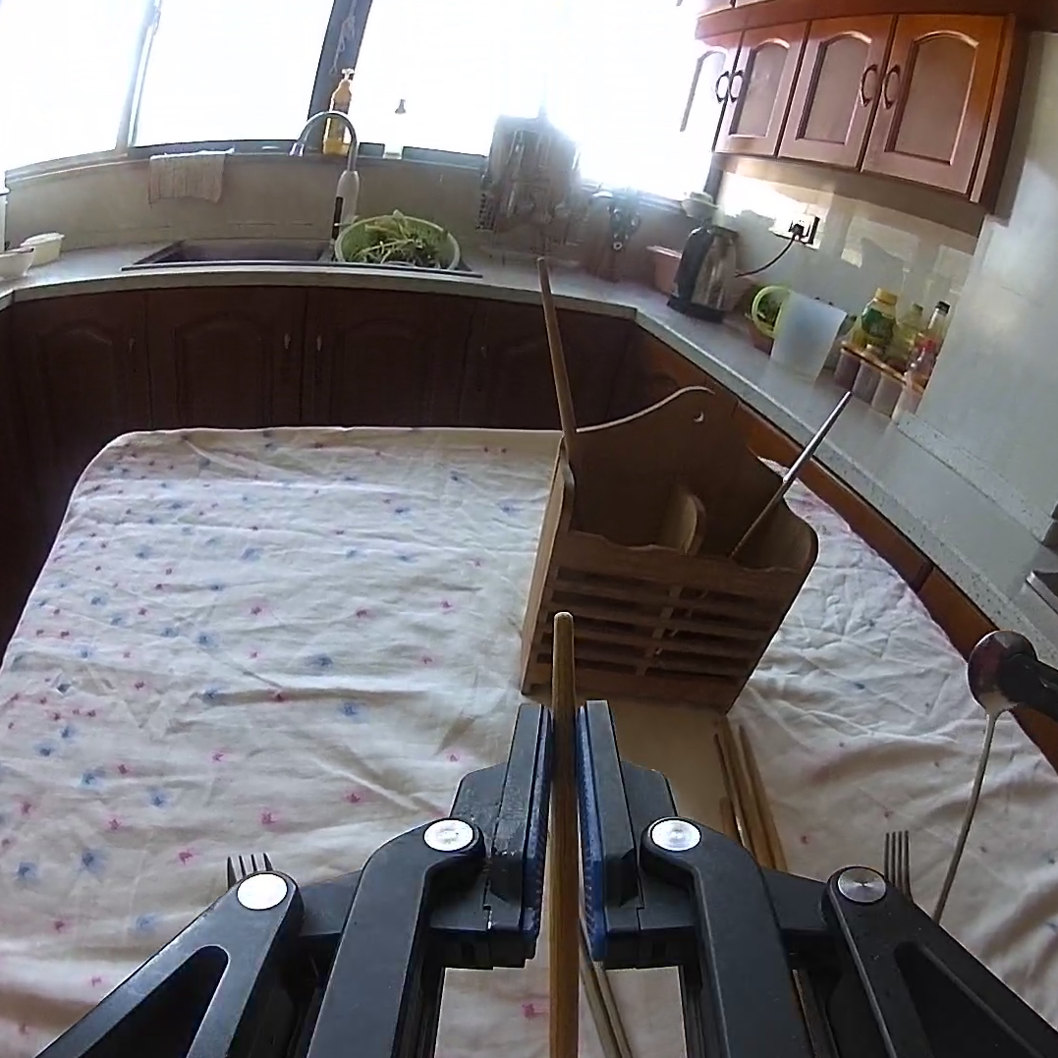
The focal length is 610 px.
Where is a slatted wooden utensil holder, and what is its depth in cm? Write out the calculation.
Location: (681, 627)
Edges: (658, 701), (691, 388)
Span in pixels = √((691 - 658)² + (701 - 388)²) = 315 px
Physical span ≈ 19.2 cm
Distance = focal length × physical span / span in pixels = 610 × 19.2 / 315 = 37.2 cm
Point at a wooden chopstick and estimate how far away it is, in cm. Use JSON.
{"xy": [561, 977], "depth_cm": 9.8}
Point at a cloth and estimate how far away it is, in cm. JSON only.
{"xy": [266, 645], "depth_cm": 34.5}
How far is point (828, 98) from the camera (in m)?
0.959
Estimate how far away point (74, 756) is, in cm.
23.9
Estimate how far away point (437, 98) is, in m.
1.415
